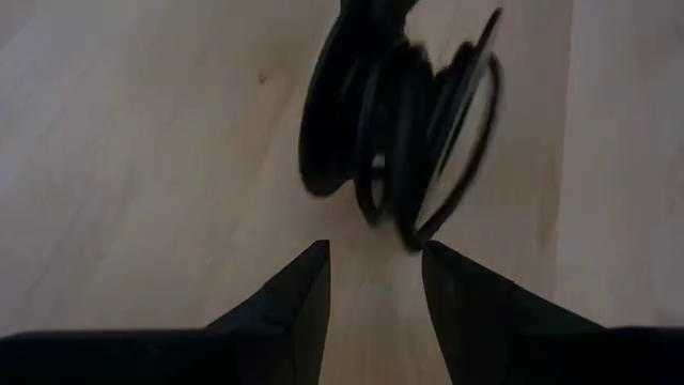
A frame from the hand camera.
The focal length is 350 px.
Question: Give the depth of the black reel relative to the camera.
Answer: 3.8 inches.

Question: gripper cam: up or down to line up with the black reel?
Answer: Up.

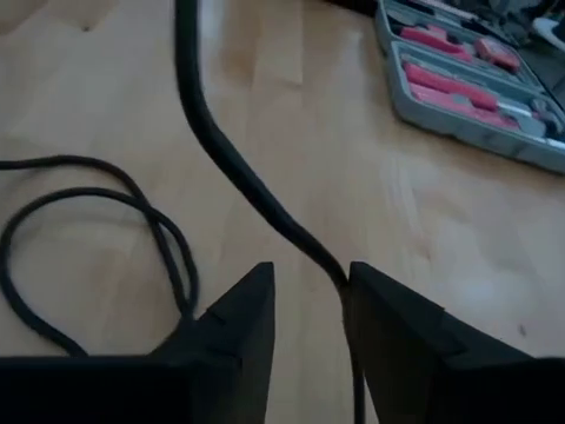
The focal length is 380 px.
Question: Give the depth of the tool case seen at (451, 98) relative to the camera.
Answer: 14.1 inches.

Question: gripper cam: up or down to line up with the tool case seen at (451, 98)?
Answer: Up.

